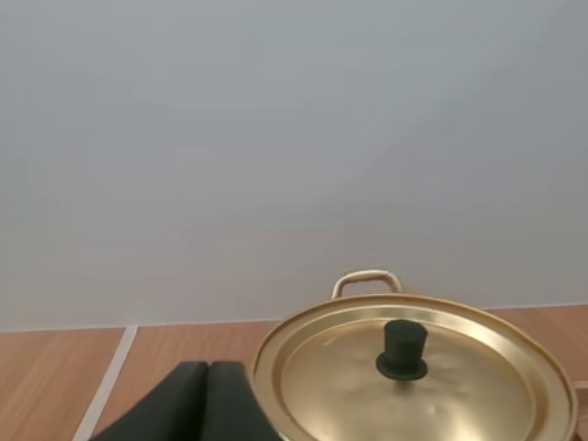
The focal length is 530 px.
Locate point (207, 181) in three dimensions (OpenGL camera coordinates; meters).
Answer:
(-0.076, 0.034, -0.463)

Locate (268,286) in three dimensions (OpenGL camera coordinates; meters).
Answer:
(-0.024, -0.063, -0.499)

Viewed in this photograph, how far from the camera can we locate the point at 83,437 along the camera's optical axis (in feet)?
1.16

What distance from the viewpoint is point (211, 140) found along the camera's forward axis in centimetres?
45.1

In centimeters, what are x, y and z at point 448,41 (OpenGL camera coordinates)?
(12.2, 14.1, -43.4)

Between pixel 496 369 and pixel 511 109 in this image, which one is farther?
pixel 511 109

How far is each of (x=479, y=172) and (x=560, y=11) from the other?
135mm

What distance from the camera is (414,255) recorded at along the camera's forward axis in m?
0.49

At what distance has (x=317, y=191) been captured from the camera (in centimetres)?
47.0

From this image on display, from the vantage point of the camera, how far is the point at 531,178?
473 mm

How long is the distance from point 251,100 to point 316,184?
9.1 cm

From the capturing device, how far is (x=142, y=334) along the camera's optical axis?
0.49 meters

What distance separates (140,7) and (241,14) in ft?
0.26

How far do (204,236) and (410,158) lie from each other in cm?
19.3

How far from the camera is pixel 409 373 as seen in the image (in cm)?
28.1

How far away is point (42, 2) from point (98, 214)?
175mm

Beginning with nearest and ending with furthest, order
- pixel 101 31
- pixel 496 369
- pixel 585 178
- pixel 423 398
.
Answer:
pixel 423 398 < pixel 496 369 < pixel 101 31 < pixel 585 178

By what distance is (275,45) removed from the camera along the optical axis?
42.8cm

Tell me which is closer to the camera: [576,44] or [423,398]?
[423,398]

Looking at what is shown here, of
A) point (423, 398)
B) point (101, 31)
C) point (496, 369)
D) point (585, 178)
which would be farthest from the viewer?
point (585, 178)

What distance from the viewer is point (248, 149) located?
0.46 metres

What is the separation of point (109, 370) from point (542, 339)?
14.58 inches

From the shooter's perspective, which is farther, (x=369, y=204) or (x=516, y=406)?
(x=369, y=204)
